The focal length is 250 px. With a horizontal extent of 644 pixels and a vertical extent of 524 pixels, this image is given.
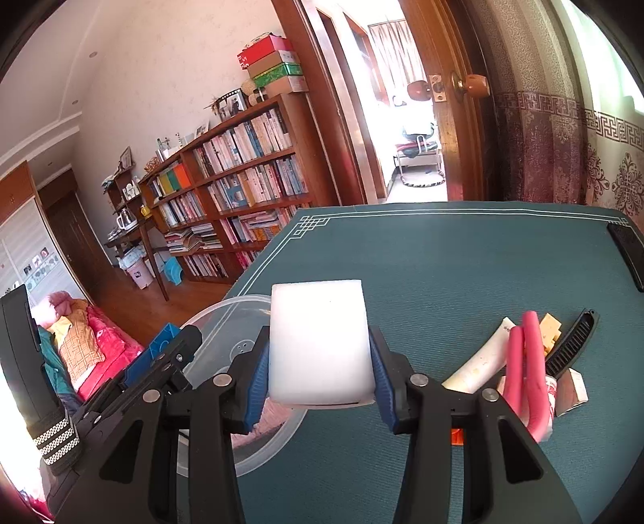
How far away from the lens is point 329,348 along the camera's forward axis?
0.103 m

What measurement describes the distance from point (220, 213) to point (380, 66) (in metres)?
3.792

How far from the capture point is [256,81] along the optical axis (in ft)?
2.931

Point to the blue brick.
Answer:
(161, 343)

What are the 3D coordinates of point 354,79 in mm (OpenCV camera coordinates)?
(338, -1732, 1748)

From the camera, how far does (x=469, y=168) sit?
0.441 metres

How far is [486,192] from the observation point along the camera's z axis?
0.591 meters

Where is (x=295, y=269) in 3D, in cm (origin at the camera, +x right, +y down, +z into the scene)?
(-3.5, 0.0, 38.0)

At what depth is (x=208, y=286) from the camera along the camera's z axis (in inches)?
77.68

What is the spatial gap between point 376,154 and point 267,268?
2.076m

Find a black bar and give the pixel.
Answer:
(628, 254)

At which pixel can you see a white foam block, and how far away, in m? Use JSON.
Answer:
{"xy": [320, 343], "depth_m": 0.105}

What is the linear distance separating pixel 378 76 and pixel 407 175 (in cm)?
191.7

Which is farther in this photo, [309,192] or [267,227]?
[267,227]

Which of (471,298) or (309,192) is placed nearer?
(471,298)

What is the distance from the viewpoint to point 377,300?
27.7 cm

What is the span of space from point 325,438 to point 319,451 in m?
0.012

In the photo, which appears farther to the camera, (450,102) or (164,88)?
(164,88)

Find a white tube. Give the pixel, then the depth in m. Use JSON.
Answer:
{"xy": [479, 363], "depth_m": 0.155}

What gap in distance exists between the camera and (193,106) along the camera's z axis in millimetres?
1219

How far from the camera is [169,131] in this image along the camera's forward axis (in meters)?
1.412

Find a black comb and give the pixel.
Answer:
[572, 343]

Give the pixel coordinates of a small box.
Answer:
[572, 389]
